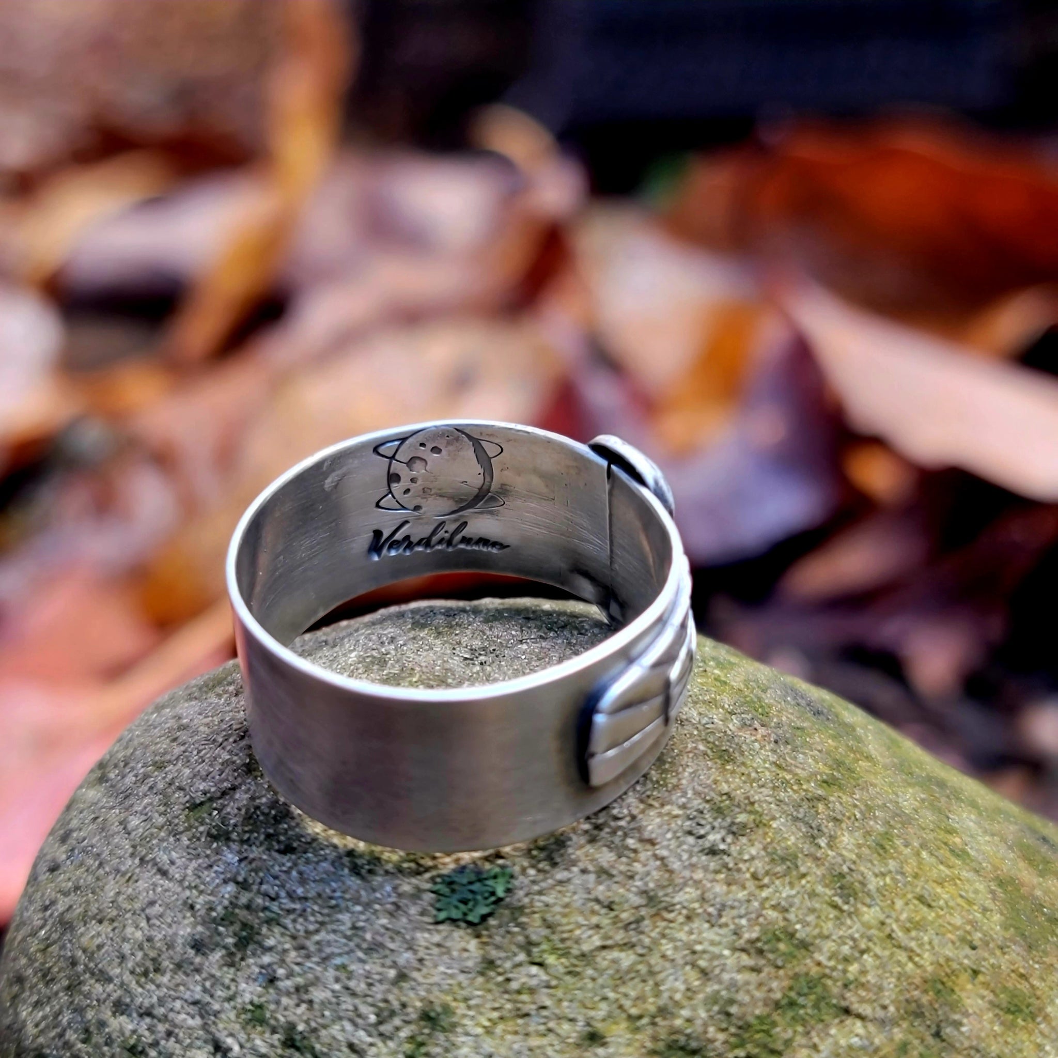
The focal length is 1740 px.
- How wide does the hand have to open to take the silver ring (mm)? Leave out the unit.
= 21
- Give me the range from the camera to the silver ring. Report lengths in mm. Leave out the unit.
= 76
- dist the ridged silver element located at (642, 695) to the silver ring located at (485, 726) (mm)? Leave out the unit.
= 7
